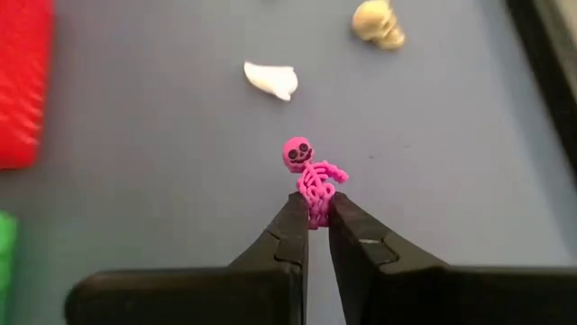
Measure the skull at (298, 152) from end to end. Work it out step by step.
True span ≈ 1.2 cm
Edge pixels: (286, 165), (308, 143)
Span in pixels = sqrt((308 - 286)^2 + (165 - 143)^2) = 31 px
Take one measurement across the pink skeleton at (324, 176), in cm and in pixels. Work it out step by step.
True span ≈ 1.8 cm
Edge pixels: (296, 187), (341, 170)
Span in pixels = sqrt((341 - 296)^2 + (187 - 170)^2) = 48 px
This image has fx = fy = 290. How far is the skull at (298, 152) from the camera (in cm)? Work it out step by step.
Distance from the camera = focal length * true span / span in pixels = 290 * 1.2 / 31 = 11.2 cm
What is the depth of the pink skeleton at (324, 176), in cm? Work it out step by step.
Distance from the camera = focal length * true span / span in pixels = 290 * 1.8 / 48 = 10.9 cm
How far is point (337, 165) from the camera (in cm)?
15.7
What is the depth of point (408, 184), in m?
0.160
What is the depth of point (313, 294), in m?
0.135
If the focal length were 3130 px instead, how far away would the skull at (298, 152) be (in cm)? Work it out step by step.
Distance from the camera = focal length * true span / span in pixels = 3130 * 1.2 / 31 = 121.2 cm
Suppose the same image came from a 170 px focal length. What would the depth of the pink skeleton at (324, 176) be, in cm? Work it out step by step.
Distance from the camera = focal length * true span / span in pixels = 170 * 1.8 / 48 = 6.4 cm
